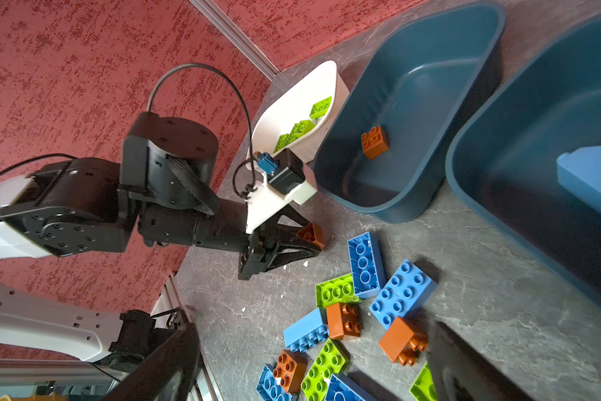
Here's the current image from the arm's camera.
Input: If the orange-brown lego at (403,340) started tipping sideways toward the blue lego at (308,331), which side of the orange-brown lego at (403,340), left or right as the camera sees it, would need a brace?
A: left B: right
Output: A: left
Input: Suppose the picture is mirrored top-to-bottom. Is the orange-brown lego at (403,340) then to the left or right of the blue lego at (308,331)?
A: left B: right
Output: B: right
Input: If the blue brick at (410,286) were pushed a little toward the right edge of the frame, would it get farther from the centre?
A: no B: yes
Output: B: yes
